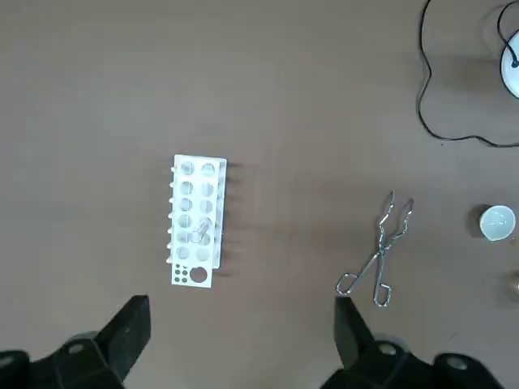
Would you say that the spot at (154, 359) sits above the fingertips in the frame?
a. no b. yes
a.
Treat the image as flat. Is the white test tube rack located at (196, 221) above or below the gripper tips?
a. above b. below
a.
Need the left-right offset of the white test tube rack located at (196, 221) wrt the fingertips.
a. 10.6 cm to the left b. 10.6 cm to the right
a.
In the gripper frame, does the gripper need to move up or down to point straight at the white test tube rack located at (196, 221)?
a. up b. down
b.
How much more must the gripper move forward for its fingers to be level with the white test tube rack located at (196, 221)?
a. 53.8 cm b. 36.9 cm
b.
